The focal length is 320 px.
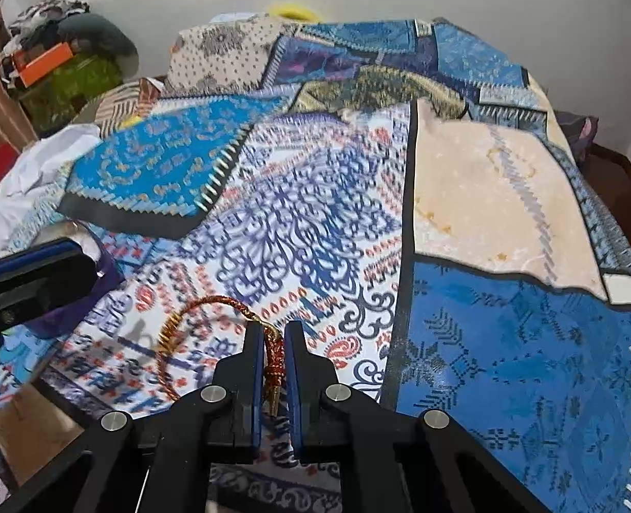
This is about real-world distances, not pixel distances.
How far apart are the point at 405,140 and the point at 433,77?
0.365m

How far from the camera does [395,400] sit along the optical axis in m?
0.118

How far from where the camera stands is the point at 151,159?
30.4 cm

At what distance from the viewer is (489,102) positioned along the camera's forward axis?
433mm

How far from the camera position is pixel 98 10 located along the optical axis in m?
1.008

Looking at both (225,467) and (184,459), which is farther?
(225,467)

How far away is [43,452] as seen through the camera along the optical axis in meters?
0.088

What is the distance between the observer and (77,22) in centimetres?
87.3

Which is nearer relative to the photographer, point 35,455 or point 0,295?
point 0,295

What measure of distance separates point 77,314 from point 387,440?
0.221 meters

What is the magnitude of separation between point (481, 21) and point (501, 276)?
58.38 inches

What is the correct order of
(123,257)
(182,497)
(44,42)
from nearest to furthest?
(182,497), (123,257), (44,42)

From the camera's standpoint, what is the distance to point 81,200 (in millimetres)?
265

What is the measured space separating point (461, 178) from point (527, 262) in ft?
0.299

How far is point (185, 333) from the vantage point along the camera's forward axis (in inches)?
5.70

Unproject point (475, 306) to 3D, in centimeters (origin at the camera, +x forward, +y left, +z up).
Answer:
(14.5, -8.1, -2.5)

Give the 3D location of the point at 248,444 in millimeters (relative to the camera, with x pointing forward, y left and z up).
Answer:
(64, 14, -44)

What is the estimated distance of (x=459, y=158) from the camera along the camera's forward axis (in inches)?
9.67

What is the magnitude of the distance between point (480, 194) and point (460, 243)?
2.72 inches

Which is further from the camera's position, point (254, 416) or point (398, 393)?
point (398, 393)

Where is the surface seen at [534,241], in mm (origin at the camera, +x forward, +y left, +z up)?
(176, -149, 9)

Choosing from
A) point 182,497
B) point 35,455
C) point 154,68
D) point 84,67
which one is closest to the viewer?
point 182,497

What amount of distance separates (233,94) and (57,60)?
125.2 cm
